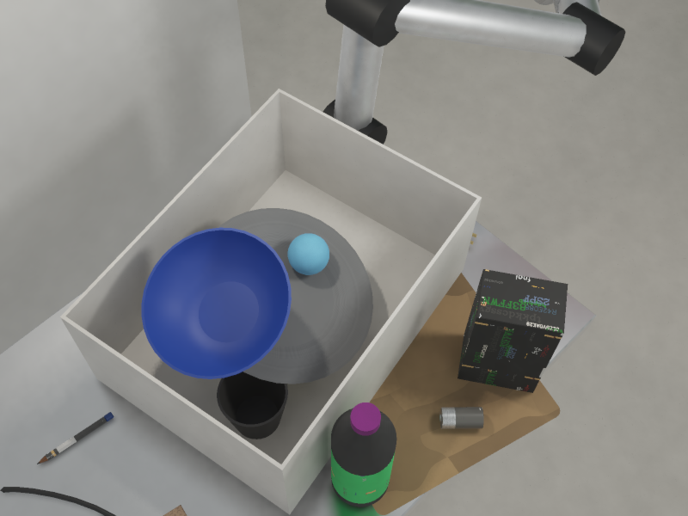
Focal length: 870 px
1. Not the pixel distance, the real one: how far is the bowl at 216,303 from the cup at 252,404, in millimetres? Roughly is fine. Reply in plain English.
The Euclidean distance from the bowl at 216,303 to the cup at 252,404 measures 150 mm.
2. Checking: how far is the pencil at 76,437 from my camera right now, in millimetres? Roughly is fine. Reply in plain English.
Relative to the camera, the pencil at 76,437 sits at a depth of 1042 mm.
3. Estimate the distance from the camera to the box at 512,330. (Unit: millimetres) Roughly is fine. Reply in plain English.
Along the camera's viewing axis, the box at 512,330 is 957 mm out.
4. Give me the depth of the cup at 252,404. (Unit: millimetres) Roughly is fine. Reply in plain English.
The camera is separated from the cup at 252,404 by 1067 mm.
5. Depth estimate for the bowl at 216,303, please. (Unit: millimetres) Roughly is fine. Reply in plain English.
The bowl at 216,303 lies at roughly 998 mm from the camera.
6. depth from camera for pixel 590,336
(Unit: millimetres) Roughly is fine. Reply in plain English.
The depth at pixel 590,336 is 1986 mm.
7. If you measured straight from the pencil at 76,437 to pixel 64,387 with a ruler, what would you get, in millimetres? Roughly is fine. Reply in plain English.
Straight-line distance, the pencil at 76,437 to pixel 64,387: 74 mm.
